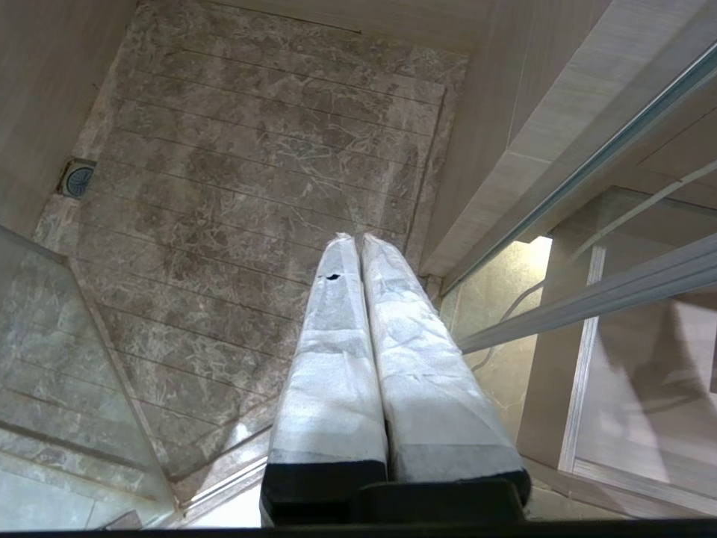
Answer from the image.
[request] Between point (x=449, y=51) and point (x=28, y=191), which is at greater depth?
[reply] Point (x=449, y=51).
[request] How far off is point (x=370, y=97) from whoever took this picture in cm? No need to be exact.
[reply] Depth: 106 cm.
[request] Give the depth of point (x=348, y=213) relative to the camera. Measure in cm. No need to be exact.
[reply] I'd estimate 99 cm.
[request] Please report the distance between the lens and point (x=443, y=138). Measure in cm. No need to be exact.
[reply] It's roughly 105 cm from the lens.
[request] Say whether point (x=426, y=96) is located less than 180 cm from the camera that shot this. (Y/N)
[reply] Y.
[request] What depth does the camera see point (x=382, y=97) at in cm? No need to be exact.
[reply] It's roughly 107 cm from the lens.
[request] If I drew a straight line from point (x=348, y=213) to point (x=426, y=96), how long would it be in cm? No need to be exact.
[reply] approx 32 cm
